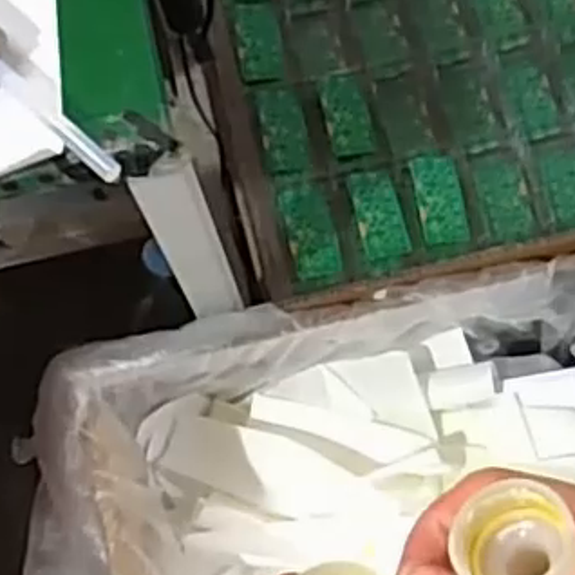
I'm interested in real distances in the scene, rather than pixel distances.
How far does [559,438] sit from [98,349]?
1.499 feet

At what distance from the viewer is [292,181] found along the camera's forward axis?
1068 mm

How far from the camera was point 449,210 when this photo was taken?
1.050 meters

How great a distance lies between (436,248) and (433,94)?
0.182m

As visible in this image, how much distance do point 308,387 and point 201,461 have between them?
128mm

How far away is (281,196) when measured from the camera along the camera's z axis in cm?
105.8

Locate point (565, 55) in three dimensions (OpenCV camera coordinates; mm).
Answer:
(309, -258, 1110)

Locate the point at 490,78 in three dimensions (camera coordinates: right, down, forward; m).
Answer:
(0.226, -0.232, 1.112)

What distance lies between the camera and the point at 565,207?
1.058m

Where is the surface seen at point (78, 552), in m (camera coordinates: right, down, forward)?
(-0.179, 0.228, 0.888)

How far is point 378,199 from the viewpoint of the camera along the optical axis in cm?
106.1

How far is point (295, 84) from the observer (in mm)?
1110

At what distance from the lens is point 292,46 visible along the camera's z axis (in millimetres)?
1128

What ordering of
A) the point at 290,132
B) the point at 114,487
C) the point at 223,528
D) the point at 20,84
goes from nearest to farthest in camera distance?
the point at 20,84
the point at 114,487
the point at 223,528
the point at 290,132

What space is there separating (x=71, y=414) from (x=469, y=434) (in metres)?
0.401

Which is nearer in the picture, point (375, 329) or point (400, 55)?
point (375, 329)

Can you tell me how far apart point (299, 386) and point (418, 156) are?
27.6 cm

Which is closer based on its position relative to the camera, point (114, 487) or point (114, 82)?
point (114, 82)

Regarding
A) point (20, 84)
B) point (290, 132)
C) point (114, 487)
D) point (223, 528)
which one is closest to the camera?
point (20, 84)

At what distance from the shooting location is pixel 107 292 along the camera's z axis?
1428 mm

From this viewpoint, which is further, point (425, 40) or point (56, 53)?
point (425, 40)

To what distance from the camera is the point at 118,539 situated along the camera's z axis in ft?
2.672

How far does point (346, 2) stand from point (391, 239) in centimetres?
29.7
